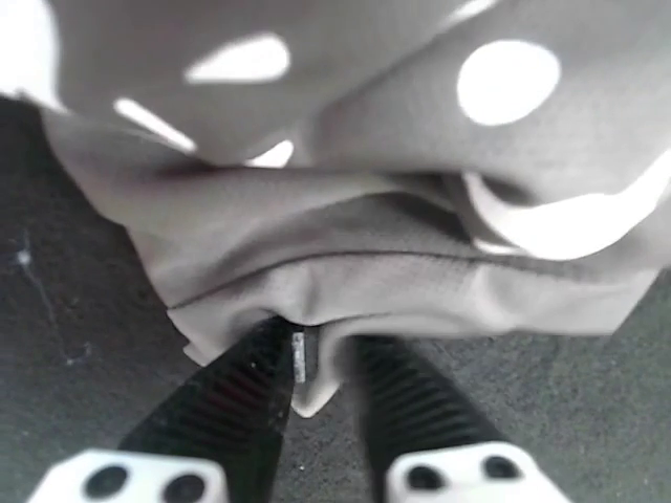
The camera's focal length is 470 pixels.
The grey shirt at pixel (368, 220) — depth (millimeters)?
111
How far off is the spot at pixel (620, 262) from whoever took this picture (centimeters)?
11.2
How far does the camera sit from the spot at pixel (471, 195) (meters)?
0.093
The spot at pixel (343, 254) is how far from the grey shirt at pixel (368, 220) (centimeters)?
1.0
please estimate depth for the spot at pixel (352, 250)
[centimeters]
11.4
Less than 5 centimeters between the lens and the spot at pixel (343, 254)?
No
